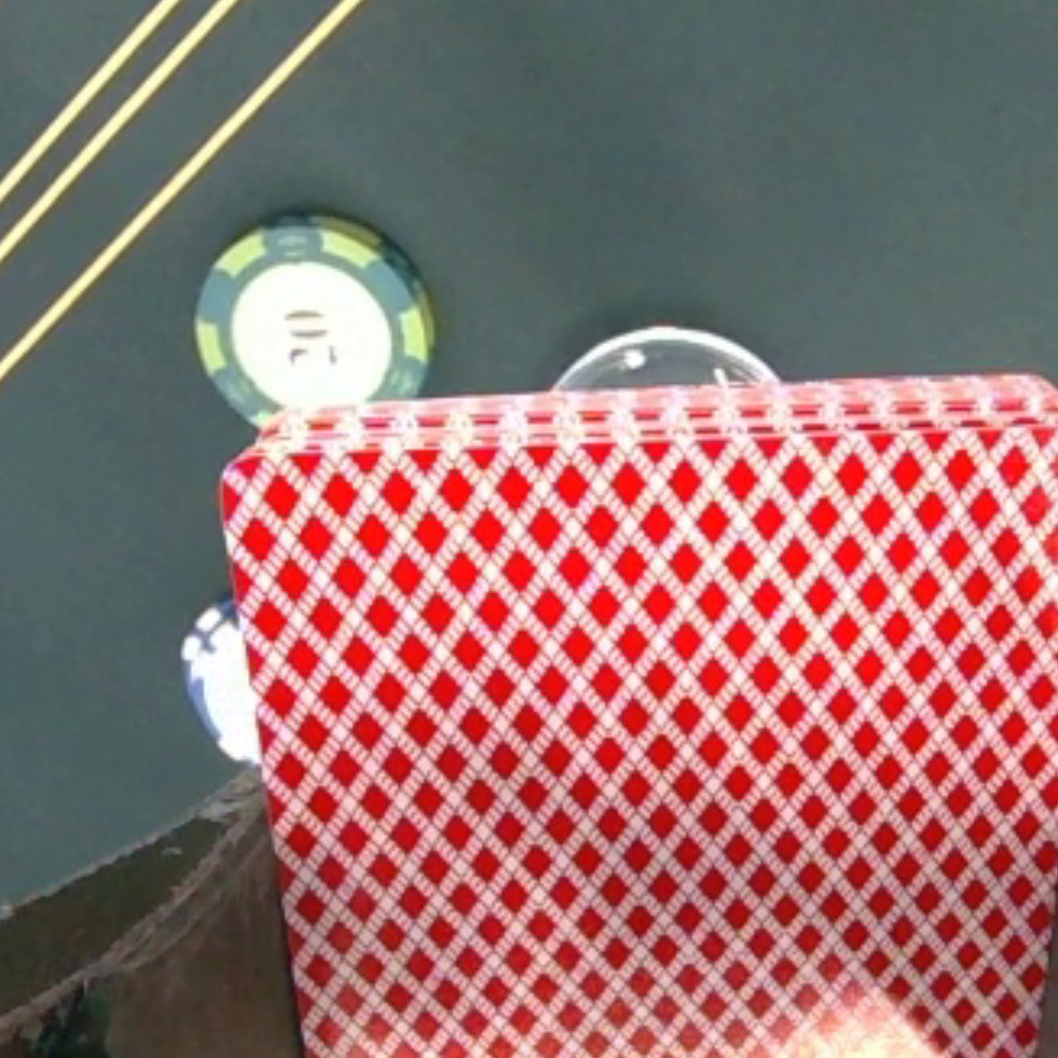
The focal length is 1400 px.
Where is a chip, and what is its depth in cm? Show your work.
Location: (318, 325)
Opposite edges: (195, 332), (424, 292)
Span in pixels = √((424 − 195)² + (332 − 292)²) = 232 px
Actual span ≈ 4.1 cm
Depth = focal length × actual span ÷ span in pixels = 1400 × 4.1 ÷ 232 = 24.7 cm
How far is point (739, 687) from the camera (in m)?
0.10
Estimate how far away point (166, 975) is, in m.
0.08
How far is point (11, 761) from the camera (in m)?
0.30
